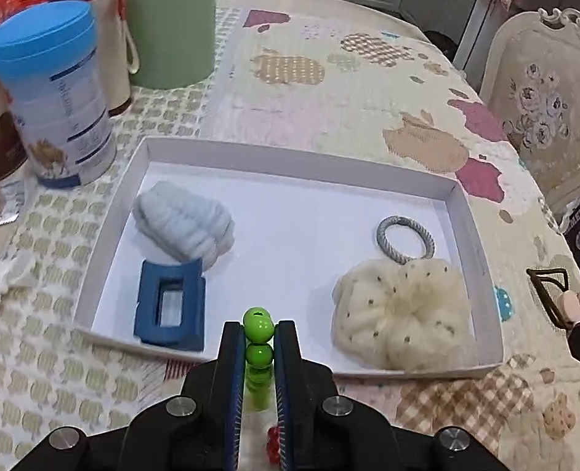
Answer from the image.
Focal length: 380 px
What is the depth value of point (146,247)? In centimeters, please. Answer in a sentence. Seen from the camera, point (146,247) lies at a depth of 31.5 centimeters.
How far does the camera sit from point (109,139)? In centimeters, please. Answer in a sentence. Point (109,139) is at a depth of 35.7 centimeters.
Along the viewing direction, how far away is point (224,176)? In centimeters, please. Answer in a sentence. Looking through the camera, point (224,176) is about 37.8 centimeters away.
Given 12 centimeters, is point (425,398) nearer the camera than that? No.
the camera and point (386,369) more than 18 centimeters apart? Yes.
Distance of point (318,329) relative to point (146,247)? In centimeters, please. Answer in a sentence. Point (146,247) and point (318,329) are 16.2 centimeters apart.
